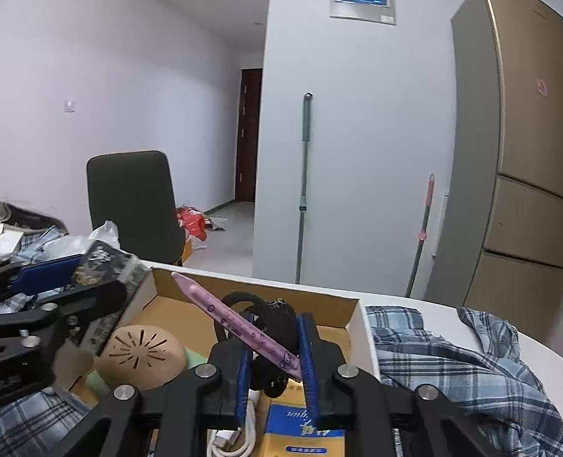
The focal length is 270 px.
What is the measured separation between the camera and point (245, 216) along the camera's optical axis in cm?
354.3

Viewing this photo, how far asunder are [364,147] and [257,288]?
1.07m

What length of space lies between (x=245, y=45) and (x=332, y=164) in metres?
3.20

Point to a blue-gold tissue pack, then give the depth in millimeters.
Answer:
(303, 439), 129 millimeters

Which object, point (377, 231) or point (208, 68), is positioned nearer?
point (377, 231)

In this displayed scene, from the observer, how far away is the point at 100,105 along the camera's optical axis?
1.49 metres

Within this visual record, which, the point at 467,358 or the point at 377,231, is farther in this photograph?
the point at 377,231

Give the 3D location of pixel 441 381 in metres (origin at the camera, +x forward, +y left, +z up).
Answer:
(0.170, -0.138, -0.126)

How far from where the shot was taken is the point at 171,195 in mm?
1042

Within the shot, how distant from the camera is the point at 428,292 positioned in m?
1.20

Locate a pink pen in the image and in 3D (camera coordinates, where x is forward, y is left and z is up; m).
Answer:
(229, 317), at (0.102, 0.021, -0.036)

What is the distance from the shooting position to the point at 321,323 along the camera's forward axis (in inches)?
10.61

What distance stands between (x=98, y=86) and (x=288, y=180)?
62.79 inches

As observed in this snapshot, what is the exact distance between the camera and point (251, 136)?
391.0cm

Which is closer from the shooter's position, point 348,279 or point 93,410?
point 93,410

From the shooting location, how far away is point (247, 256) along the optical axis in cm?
233.0

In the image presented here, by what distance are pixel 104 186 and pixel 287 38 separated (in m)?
1.08

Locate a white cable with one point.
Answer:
(229, 444)

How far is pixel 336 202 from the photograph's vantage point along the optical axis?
4.128 feet

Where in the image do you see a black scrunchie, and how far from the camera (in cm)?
[273,326], 11.3 cm

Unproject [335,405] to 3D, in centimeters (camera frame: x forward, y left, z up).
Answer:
(6.4, -1.6, -5.1)
